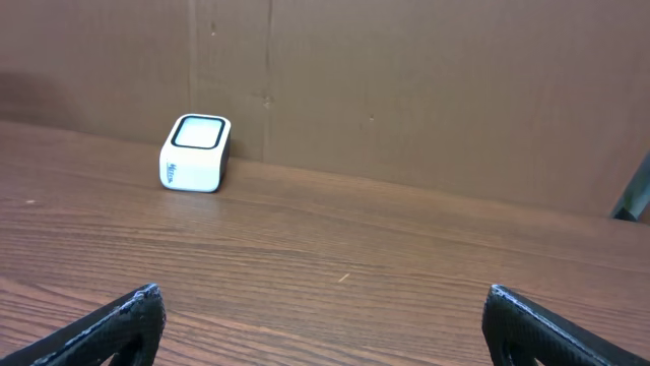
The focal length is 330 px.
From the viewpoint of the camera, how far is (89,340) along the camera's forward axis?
66 mm

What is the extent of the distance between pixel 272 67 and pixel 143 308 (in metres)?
0.547

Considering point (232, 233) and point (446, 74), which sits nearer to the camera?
point (232, 233)

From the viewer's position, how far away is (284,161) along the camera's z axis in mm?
648

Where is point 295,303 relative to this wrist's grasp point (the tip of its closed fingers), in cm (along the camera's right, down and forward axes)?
(-2.7, 8.8, 23.9)

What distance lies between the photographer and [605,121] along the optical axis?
549 mm

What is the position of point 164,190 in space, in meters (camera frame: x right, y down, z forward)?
(-0.242, 0.014, 0.502)

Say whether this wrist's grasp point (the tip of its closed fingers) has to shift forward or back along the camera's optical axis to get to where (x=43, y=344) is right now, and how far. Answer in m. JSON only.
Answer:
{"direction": "back", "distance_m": 0.034}

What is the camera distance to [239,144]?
0.646 metres

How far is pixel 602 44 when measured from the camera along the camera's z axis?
1.655 feet

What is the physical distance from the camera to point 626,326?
1.191 feet

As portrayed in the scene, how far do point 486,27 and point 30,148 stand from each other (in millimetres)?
797

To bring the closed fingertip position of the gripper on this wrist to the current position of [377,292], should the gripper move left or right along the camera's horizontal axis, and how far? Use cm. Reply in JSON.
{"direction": "right", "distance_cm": 6.1}

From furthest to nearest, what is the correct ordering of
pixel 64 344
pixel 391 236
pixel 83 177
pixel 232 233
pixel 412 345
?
pixel 83 177 → pixel 391 236 → pixel 232 233 → pixel 412 345 → pixel 64 344

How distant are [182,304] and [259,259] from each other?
98mm

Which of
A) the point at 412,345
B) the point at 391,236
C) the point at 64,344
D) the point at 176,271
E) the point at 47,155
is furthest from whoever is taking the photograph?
the point at 47,155

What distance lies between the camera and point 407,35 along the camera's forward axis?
1.741 ft

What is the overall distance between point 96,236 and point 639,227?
0.877 meters

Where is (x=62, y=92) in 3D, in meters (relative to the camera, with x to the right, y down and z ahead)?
(-0.515, -0.178, 0.647)

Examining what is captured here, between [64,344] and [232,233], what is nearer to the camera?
[64,344]

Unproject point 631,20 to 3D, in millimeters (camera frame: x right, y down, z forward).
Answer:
(460, -239, 488)

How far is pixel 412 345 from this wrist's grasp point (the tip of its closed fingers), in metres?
0.255

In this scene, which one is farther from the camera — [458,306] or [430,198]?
[430,198]

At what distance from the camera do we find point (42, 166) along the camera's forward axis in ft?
1.719

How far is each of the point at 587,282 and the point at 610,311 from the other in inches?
2.00

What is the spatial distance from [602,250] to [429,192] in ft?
0.897

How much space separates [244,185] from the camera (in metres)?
0.550
